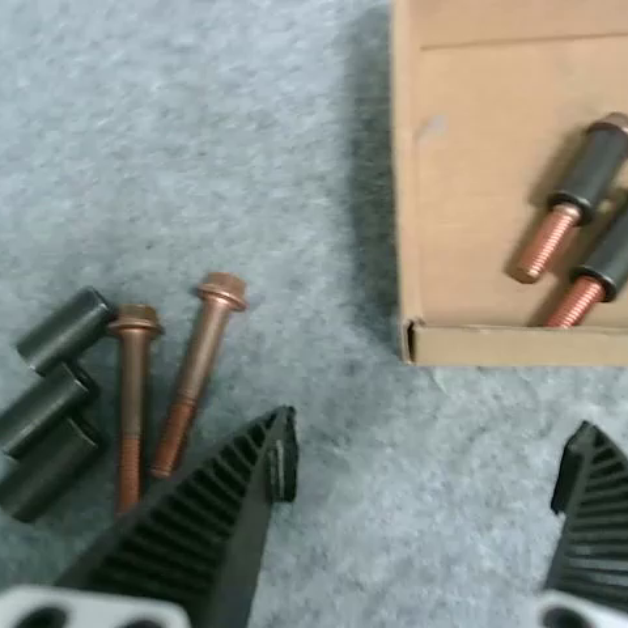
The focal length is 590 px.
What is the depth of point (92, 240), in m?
0.247
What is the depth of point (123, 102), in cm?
27.7
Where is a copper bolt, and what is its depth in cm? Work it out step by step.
Position in the image: (223, 288)
Edges: (181, 456), (228, 273)
Size in the image = √((228 − 181)² + (456 − 273)²) = 189 px
Actual size ≈ 6.7 cm
Depth = focal length × actual size ÷ size in the image = 590 × 6.7 ÷ 189 = 20.9 cm
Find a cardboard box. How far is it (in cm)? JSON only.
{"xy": [501, 81], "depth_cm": 25.6}
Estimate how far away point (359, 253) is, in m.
0.231
